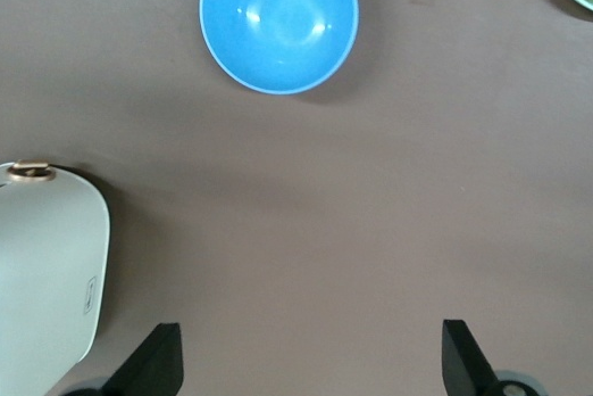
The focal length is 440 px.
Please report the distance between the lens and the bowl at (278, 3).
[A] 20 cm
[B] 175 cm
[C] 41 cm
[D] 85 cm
[C] 41 cm
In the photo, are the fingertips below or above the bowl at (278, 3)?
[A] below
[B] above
[A] below
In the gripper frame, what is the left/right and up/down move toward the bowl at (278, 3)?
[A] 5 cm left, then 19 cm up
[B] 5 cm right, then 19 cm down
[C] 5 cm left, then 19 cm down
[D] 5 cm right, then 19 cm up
[A] 5 cm left, then 19 cm up
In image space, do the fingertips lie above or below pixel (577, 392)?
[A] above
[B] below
[A] above
